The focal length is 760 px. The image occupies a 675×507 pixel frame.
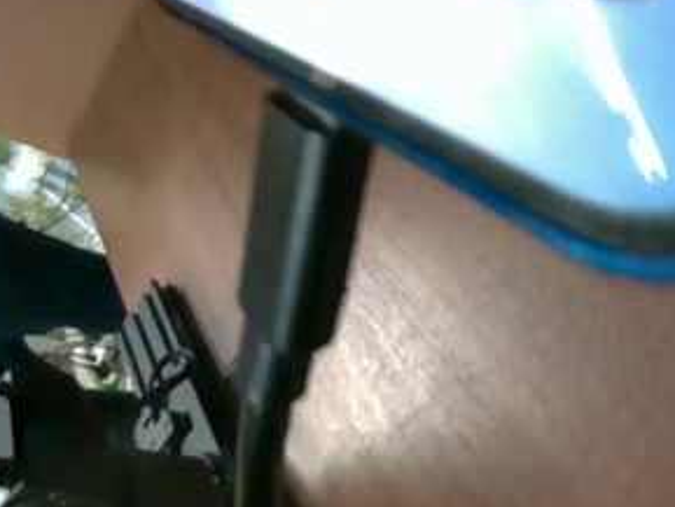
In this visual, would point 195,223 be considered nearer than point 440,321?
No

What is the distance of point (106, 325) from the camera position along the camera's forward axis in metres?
1.21

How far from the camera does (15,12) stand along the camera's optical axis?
0.78m

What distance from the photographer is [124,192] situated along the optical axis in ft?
2.34

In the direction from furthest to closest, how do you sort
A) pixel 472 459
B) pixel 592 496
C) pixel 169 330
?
pixel 169 330, pixel 472 459, pixel 592 496

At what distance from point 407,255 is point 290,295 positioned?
0.34 metres

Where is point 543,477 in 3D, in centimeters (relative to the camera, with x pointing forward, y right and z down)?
(32.3, 8.5, 9.4)

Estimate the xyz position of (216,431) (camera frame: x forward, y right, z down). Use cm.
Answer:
(47.0, -7.7, 11.2)

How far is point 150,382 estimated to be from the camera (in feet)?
1.77

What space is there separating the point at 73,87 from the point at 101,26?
0.08m

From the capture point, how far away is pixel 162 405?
51.9cm

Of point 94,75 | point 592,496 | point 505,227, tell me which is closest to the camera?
point 592,496

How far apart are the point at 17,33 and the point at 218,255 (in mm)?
425

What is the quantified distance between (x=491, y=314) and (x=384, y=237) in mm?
90

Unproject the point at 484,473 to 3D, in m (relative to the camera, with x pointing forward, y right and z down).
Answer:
(0.344, 0.065, 0.098)

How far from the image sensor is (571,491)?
313mm

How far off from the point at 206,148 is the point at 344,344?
25.4cm

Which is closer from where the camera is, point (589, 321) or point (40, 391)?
point (589, 321)

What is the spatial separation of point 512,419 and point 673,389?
0.231 ft

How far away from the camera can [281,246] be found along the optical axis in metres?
0.08

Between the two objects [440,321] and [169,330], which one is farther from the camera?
[169,330]

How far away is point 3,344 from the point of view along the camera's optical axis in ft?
3.67

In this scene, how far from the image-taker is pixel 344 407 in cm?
41.9
